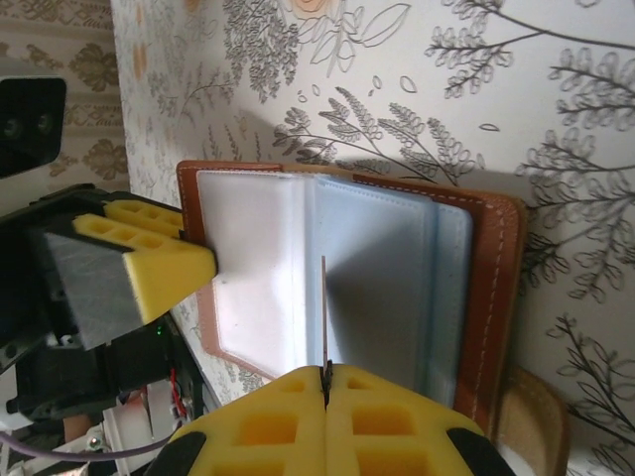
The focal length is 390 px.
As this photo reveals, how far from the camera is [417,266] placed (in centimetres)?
10.5

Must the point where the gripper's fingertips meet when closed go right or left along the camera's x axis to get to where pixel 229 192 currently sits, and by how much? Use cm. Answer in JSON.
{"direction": "left", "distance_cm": 4.0}

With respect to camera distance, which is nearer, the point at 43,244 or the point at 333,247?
the point at 333,247

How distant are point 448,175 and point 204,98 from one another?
20.1 centimetres

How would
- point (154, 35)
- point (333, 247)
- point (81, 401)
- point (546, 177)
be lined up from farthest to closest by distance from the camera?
point (81, 401), point (154, 35), point (333, 247), point (546, 177)

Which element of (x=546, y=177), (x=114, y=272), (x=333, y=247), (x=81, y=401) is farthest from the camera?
(x=81, y=401)

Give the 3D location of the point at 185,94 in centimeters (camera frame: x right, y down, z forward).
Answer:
(-10.1, -10.7, 28.8)

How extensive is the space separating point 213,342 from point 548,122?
0.595 ft

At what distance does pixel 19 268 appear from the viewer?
0.167 m

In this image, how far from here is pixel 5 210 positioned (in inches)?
7.03

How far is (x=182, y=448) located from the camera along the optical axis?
0.190 feet

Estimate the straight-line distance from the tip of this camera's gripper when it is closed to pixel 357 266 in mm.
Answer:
43

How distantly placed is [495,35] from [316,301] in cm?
10.5

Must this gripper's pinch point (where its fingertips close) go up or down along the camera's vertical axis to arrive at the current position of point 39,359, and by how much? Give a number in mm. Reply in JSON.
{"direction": "down", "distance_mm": 82}

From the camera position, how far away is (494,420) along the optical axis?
9.9 cm

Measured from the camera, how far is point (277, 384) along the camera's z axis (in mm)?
79

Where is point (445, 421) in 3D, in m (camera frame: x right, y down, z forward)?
(0.021, 0.031, 0.064)

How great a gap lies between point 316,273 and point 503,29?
0.313 feet

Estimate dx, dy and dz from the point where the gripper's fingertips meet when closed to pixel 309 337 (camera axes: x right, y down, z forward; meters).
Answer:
(-0.006, 0.005, 0.064)

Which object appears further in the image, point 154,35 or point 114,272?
point 154,35

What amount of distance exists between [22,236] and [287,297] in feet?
0.390

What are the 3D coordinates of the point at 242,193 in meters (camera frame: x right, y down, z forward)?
(-0.032, -0.018, 0.160)

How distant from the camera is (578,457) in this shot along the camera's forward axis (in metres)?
0.084

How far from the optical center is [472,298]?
0.095 metres

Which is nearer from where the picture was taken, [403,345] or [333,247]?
[403,345]

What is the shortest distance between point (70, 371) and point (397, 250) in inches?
15.65

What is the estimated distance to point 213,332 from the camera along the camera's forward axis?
0.667 ft
